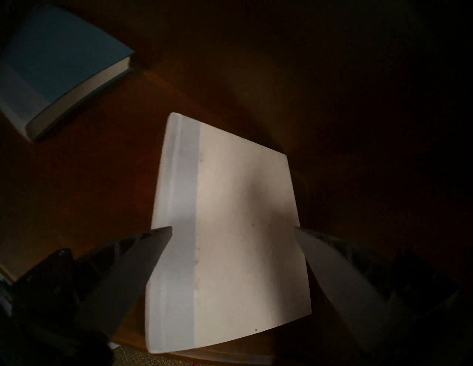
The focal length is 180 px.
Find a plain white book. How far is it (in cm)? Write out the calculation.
Pixel: (230, 204)
Opposite edges: (206, 124), (230, 340)
Apparent size = sqrt((230 - 206)^2 + (340 - 124)^2) = 217 px
Actual size ≈ 24.0 cm
Distance = focal length * actual size / apparent size = 180 * 24.0 / 217 = 19.9 cm
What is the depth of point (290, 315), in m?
0.190
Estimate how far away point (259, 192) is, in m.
0.237
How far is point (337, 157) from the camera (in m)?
0.280
